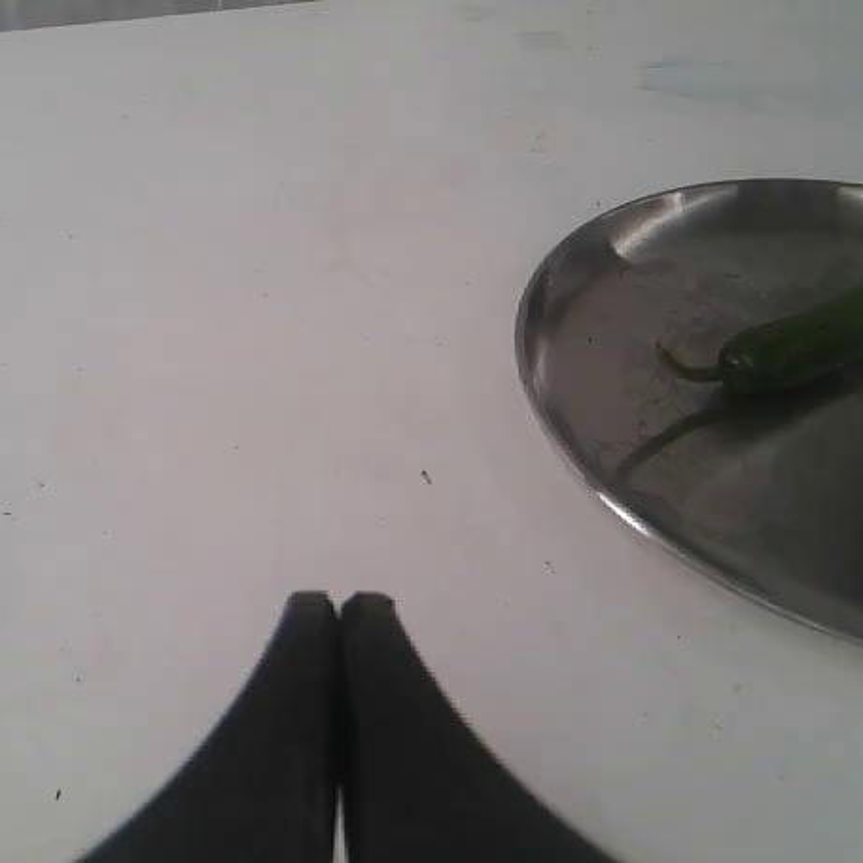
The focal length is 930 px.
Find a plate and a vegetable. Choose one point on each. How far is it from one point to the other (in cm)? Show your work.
Plate: at (670, 483), depth ≈ 30.4 cm
Vegetable: at (807, 337), depth ≈ 32.8 cm
Offset across the image ≈ 7.4 cm
Depth offset = 32.8 - 30.4 = 2.4 cm
Straight-line distance = √(offset across the image² + depth offset²) = √(7.4² + 2.4²) = 7.8 cm
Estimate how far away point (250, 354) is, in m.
0.367
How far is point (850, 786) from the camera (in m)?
0.228
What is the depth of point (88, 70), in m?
0.607
